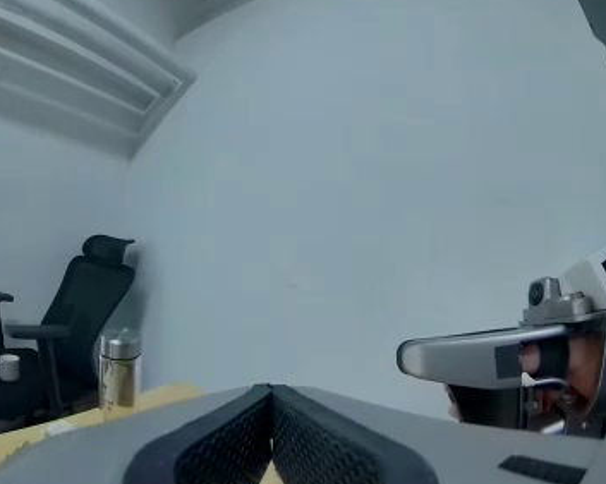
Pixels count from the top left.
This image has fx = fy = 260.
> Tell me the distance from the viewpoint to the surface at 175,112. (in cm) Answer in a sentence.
It's 131.5cm away.
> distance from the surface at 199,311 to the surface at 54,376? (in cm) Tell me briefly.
Somewhere around 63.8cm.
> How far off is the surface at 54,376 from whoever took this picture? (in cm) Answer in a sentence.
It's roughly 60.9cm from the lens.
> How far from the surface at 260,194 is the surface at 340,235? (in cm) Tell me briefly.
~36.0cm
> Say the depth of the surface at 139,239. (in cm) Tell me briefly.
Roughly 129.0cm.
